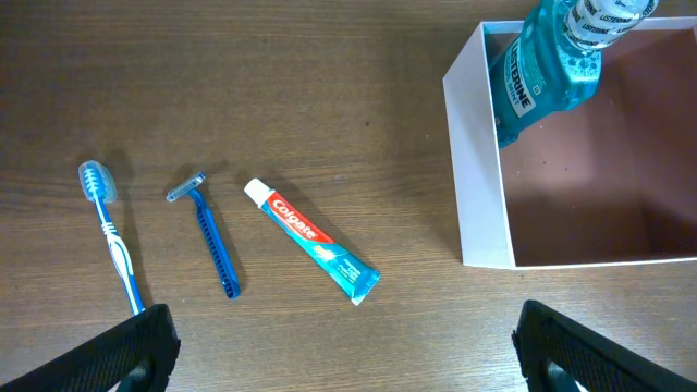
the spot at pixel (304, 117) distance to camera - 34.8cm
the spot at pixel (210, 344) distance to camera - 31.0cm
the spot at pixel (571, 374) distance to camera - 7.3cm
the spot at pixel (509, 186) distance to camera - 34.6cm
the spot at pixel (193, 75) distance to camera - 34.9cm
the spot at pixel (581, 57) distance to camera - 22.1cm
